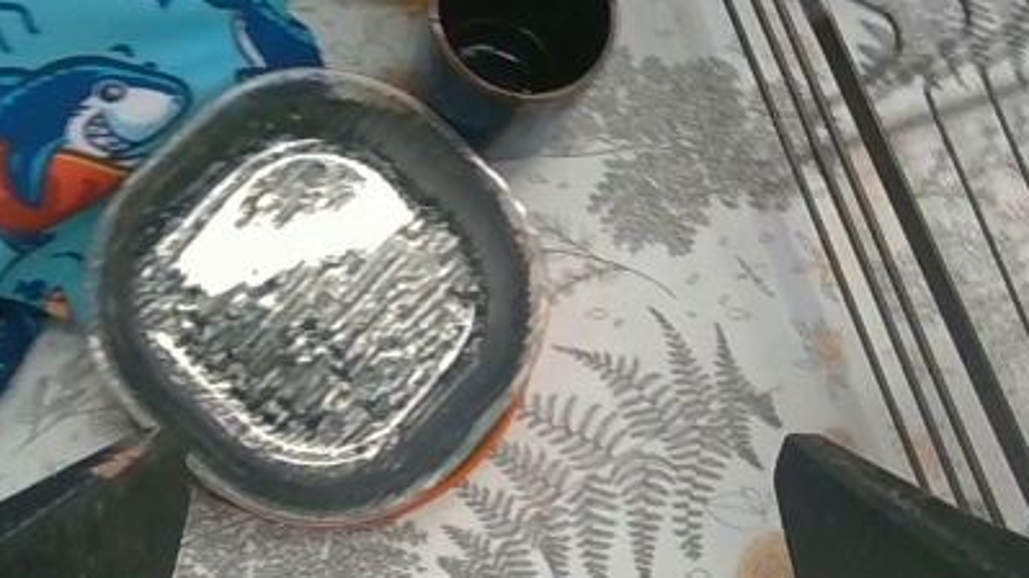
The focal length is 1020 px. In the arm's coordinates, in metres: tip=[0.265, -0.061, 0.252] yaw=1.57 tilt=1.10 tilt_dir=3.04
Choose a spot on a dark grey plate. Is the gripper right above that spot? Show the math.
Dark grey plate: at (318, 277)
Going straight down, the gripper lands at: (372, 508)
Error right in the image ~ -0.021 m
Error up in the image ~ 0.080 m
Image right, in the arm's axes = (cos(yaw), sin(yaw)) = (cos(1.57), sin(1.57)) = (0.001, 1.000)
Image up, in the arm's axes = (-sin(yaw), cos(yaw)) = (-1.000, 0.001)
Move = error right * image right + error up * image up = -0.021 * (0.001, 1.000) + 0.080 * (-1.000, 0.001) = (-0.080, -0.021) m
Target = tip + move = (0.265, -0.061) + (-0.080, -0.021) = (0.185, -0.082) m
Length of the move = sqrt((-0.080)**2 + (-0.021)**2) = 0.083 m
Lined up (within 0.02 m)? 0.083 >= 0.02, so no
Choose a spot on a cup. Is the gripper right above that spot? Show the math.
Cup: at (524, 1)
Going straight down, the gripper lands at: (372, 508)
Error right in the image ~ 0.049 m
Error up in the image ~ 0.183 m
Image right, in the arm's axes = (cos(yaw), sin(yaw)) = (cos(1.57), sin(1.57)) = (0.001, 1.000)
Image up, in the arm's axes = (-sin(yaw), cos(yaw)) = (-1.000, 0.001)
Move = error right * image right + error up * image up = 0.049 * (0.001, 1.000) + 0.183 * (-1.000, 0.001) = (-0.183, 0.049) m
Target = tip + move = (0.265, -0.061) + (-0.183, 0.049) = (0.082, -0.012) m
Length of the move = sqrt((-0.183)**2 + 0.049**2) = 0.189 m
Lined up (within 0.02 m)? 0.189 >= 0.02, so no
